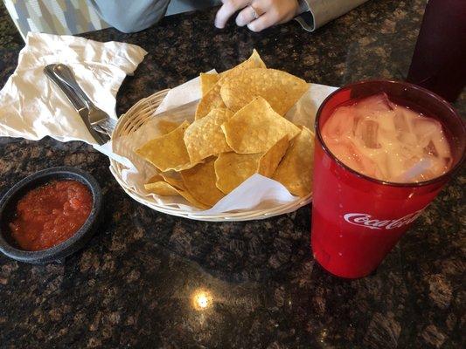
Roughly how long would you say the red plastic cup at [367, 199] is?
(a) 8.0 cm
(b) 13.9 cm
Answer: b
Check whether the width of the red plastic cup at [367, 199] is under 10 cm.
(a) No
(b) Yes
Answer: b
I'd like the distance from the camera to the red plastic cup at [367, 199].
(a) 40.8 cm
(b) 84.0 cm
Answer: a
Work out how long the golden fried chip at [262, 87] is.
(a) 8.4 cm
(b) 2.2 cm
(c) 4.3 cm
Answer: a
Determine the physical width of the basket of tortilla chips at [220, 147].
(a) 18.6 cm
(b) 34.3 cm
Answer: a
